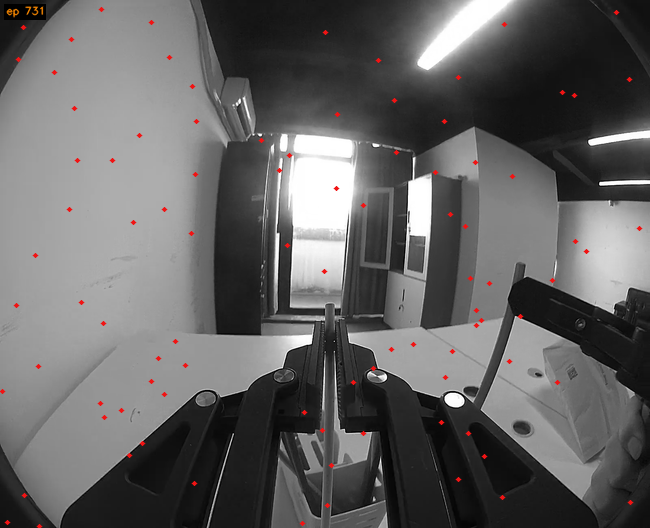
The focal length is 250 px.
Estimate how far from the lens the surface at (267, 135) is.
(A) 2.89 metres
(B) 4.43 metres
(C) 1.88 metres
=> A
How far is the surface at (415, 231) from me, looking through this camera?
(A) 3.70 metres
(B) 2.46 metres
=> B
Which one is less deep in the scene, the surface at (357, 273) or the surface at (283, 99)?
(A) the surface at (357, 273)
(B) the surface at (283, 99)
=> B
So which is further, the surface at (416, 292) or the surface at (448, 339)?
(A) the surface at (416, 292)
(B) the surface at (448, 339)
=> A
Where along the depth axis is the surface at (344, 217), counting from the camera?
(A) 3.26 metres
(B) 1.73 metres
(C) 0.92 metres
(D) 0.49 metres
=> A
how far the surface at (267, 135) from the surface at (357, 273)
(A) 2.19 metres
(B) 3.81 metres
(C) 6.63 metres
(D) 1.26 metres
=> A
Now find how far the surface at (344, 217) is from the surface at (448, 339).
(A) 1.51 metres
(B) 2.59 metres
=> B
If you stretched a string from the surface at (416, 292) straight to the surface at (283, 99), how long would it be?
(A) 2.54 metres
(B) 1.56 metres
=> A
